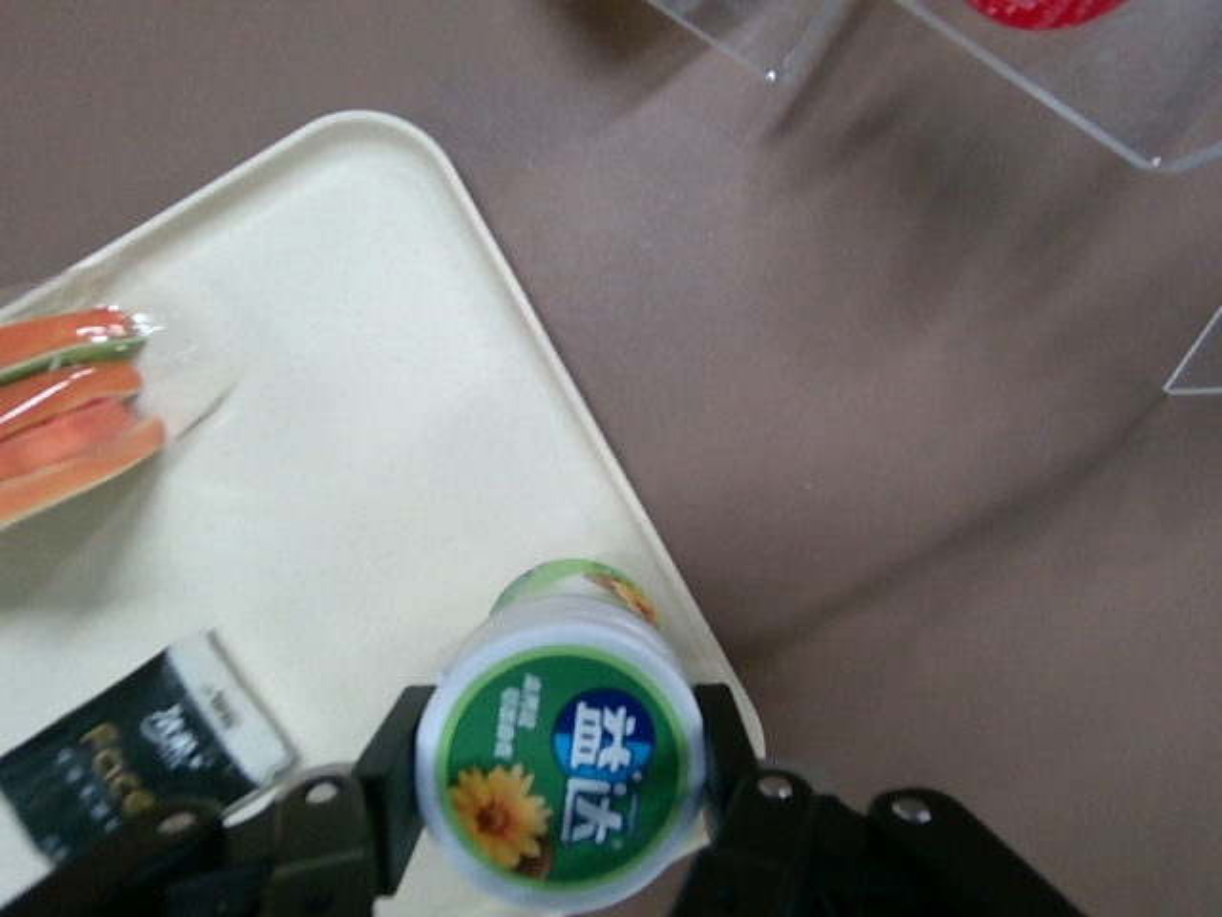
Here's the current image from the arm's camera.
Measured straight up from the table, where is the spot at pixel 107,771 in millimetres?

30 mm.

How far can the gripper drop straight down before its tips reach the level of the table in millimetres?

96 mm.

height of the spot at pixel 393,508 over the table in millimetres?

0 mm.

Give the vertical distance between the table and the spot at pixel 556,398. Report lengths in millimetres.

0 mm.

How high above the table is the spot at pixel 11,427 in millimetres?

45 mm.

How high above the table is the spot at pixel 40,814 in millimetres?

30 mm.

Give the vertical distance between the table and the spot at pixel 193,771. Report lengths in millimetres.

30 mm.

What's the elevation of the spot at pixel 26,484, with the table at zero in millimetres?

49 mm.

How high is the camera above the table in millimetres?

247 mm.

